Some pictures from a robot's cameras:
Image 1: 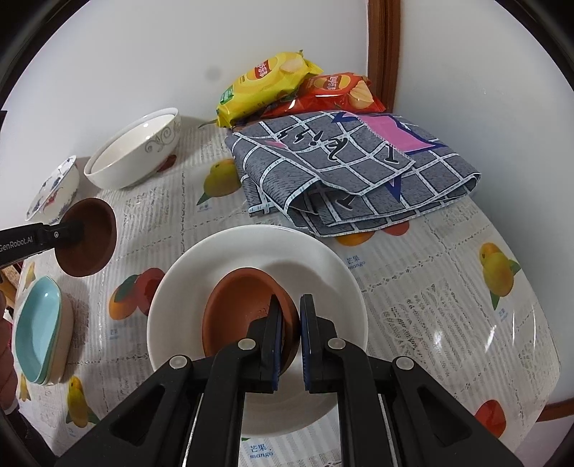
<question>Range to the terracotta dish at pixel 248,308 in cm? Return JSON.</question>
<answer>{"answer_cm": 12.6}</answer>
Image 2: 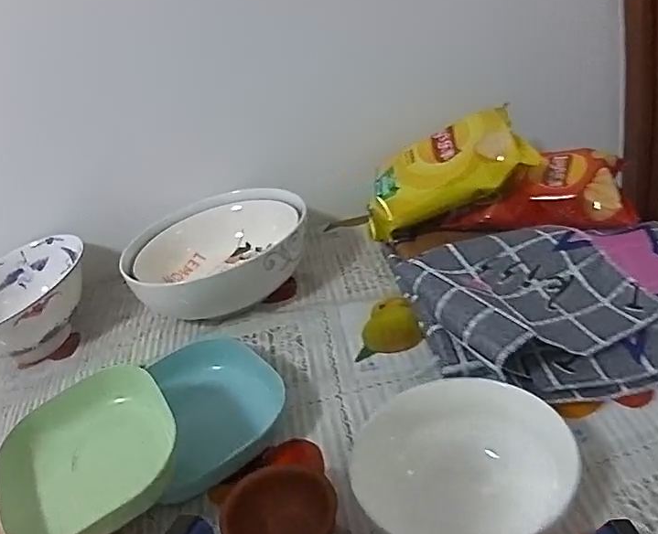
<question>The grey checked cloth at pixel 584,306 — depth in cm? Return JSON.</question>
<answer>{"answer_cm": 41.6}</answer>
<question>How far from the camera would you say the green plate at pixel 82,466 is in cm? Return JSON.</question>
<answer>{"answer_cm": 36.1}</answer>
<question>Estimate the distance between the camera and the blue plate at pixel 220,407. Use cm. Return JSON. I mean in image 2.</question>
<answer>{"answer_cm": 42.6}</answer>
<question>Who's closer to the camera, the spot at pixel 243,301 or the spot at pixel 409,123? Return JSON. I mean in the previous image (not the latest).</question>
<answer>{"answer": "spot at pixel 243,301"}</answer>
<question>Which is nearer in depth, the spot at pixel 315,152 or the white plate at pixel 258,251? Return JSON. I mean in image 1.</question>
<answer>{"answer": "white plate at pixel 258,251"}</answer>
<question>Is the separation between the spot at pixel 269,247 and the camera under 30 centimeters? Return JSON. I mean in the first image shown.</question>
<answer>{"answer": true}</answer>
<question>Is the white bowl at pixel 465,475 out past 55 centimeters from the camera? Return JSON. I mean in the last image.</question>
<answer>{"answer": false}</answer>
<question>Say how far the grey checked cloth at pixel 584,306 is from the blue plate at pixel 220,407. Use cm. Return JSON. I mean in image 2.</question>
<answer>{"answer_cm": 29.9}</answer>
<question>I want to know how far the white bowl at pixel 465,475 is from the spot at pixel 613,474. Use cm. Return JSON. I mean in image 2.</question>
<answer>{"answer_cm": 10.0}</answer>
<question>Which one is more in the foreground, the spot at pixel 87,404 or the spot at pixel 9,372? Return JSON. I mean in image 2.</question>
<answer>{"answer": "spot at pixel 87,404"}</answer>
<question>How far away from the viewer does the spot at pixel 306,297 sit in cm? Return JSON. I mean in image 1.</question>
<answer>{"answer_cm": 11.1}</answer>
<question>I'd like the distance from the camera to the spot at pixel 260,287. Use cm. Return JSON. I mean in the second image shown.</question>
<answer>{"answer_cm": 51.6}</answer>
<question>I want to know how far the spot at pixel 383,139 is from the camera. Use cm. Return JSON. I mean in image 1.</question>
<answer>{"answer_cm": 23.1}</answer>
